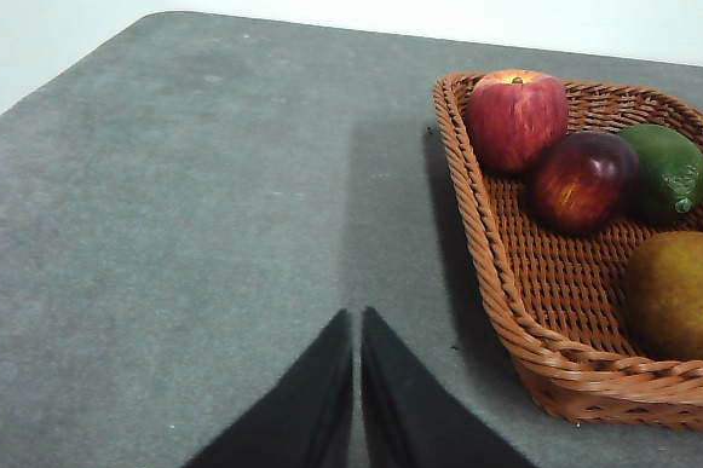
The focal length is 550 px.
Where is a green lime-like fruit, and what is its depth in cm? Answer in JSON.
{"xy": [664, 167], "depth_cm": 33.9}
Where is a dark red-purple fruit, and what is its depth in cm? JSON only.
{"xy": [585, 182], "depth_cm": 31.7}
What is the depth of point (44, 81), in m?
0.738
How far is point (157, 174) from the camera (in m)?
0.380
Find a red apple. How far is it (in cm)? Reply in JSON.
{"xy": [518, 116], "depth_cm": 36.2}
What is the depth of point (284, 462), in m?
0.070
